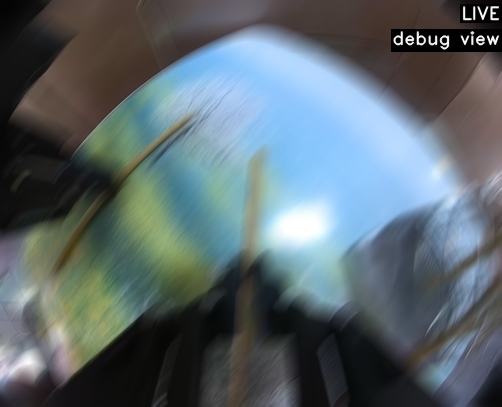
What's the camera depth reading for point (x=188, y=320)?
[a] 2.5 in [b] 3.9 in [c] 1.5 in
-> [a] 2.5 in
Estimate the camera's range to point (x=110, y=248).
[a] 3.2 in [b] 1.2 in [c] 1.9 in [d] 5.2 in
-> [d] 5.2 in
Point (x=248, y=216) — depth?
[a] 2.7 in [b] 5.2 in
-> [b] 5.2 in
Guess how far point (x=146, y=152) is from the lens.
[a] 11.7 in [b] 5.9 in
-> [b] 5.9 in
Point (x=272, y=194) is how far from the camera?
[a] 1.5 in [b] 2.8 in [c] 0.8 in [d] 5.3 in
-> [d] 5.3 in
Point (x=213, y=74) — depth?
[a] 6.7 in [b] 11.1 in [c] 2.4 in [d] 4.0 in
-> [a] 6.7 in
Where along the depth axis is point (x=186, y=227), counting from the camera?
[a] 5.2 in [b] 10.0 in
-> [a] 5.2 in
